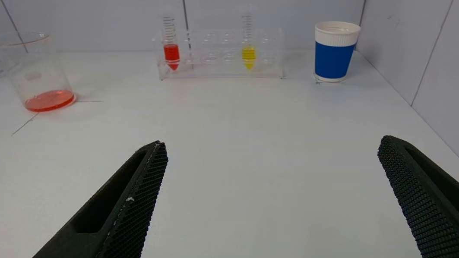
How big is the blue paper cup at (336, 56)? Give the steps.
Real size: about 11.1 cm
Edges: (336, 81), (337, 21)
Size in pixels = sqrt((337 - 336)^2 + (81 - 21)^2) = 60 px
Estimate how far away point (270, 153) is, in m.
0.35
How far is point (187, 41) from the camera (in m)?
0.65
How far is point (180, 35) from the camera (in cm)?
64.9
